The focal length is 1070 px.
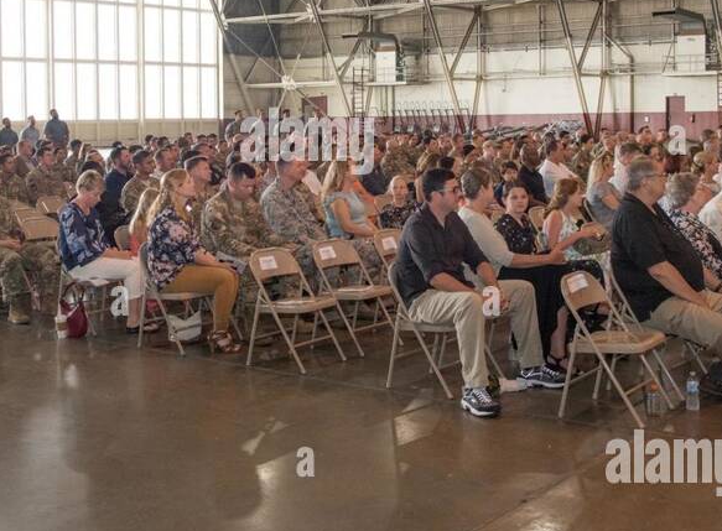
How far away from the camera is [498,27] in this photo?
32182 mm

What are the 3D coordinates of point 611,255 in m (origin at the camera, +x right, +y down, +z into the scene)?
(1.44, -0.06, 6.30)

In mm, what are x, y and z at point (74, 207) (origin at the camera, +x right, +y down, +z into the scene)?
(-2223, -453, 8222)

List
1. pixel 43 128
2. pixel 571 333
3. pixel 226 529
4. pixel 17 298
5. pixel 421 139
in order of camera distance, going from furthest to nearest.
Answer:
1. pixel 43 128
2. pixel 421 139
3. pixel 17 298
4. pixel 571 333
5. pixel 226 529

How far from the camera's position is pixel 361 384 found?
22.4 feet

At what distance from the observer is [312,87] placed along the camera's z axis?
1393 inches

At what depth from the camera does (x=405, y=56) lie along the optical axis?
108 ft

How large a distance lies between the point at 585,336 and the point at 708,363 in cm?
147

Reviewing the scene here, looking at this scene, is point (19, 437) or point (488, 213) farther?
point (488, 213)

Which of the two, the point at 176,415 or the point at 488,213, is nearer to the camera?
the point at 176,415

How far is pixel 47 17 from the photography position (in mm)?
28919

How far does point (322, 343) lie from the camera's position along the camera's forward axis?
8.20 metres

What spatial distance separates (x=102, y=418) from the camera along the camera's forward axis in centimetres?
599

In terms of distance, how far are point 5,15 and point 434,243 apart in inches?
968

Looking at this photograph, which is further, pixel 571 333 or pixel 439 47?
pixel 439 47

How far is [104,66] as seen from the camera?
3055cm

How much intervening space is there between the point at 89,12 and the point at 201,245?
23962mm

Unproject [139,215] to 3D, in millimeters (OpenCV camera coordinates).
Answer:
(-1866, -418, 8932)

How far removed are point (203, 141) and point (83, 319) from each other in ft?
26.4

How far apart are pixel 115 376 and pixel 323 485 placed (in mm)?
2595

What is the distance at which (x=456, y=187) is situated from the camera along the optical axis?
6.88m

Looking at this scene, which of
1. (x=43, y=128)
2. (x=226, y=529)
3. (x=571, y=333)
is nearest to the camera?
(x=226, y=529)

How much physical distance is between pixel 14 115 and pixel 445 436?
82.1 ft
